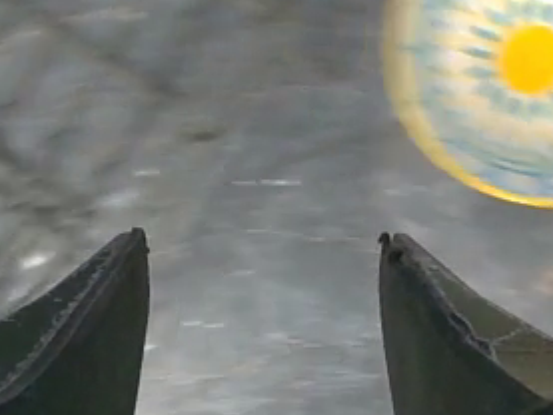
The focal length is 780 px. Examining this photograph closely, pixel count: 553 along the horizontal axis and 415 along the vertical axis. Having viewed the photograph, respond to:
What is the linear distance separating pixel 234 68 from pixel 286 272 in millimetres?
99

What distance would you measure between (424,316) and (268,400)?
0.277 m

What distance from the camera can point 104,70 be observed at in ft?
1.219

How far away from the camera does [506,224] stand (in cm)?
35.4

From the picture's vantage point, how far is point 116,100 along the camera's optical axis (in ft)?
1.219

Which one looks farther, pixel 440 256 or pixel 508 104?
pixel 440 256

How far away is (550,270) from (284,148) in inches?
5.22

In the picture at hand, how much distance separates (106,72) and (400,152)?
0.144 metres

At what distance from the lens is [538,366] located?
0.086 meters

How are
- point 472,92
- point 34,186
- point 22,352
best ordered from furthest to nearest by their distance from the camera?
point 34,186 > point 472,92 > point 22,352

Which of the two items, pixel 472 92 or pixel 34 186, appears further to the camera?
pixel 34 186

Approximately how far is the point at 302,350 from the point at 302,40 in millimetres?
144

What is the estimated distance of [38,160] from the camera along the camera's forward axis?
0.377 metres

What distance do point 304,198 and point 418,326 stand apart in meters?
0.255

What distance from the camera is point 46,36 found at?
37.4 cm

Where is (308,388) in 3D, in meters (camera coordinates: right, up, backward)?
(0.015, -0.084, -0.368)

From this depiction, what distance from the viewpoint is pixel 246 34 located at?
36.4 cm

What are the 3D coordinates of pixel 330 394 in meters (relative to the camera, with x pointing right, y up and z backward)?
(0.025, -0.087, -0.367)

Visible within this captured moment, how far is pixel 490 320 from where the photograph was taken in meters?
0.100

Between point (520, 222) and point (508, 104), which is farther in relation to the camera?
point (520, 222)

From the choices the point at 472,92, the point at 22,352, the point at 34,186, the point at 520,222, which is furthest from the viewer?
the point at 34,186

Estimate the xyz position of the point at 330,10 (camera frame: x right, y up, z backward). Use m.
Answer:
(0.025, 0.092, -0.359)

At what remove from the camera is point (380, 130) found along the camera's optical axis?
0.359 m
